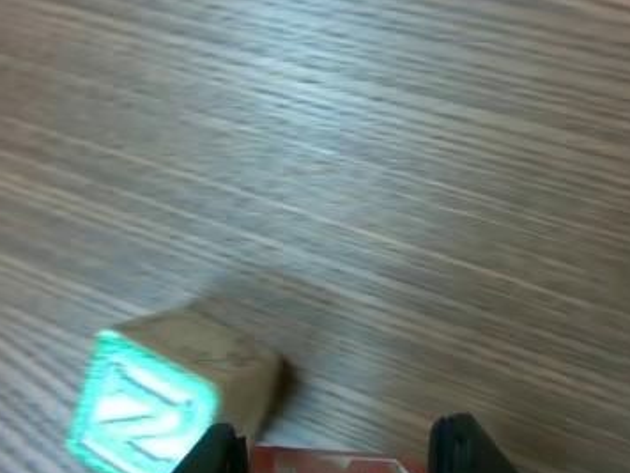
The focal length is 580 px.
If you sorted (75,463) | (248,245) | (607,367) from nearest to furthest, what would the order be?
(607,367)
(248,245)
(75,463)

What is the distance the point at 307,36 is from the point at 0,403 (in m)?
0.13

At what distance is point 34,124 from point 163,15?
0.159 ft

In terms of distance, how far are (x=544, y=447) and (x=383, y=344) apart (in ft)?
0.13

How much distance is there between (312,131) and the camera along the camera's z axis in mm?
132

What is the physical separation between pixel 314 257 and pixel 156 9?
74 mm

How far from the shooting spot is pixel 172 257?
0.15 m

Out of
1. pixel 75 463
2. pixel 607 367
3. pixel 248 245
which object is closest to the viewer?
pixel 607 367

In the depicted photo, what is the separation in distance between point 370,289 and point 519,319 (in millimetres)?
32

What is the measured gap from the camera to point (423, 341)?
0.407 feet

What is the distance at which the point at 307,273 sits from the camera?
5.25 inches

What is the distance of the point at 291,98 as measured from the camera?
134 mm

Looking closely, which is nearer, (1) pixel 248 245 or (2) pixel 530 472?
(2) pixel 530 472

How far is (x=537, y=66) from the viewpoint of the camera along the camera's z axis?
4.53 inches

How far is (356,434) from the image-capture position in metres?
0.13

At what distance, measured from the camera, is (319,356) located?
0.13 m

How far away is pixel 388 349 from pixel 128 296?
6.9 centimetres

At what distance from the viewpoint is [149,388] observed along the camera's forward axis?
11.3cm

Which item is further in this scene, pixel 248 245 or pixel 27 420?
pixel 27 420

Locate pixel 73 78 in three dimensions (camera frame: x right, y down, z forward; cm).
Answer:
(-6.4, -4.2, 15.5)

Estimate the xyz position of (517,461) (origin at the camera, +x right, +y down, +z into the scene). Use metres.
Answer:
(0.043, 0.047, 0.118)

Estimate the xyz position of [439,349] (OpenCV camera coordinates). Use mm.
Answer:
(27, 25, 123)
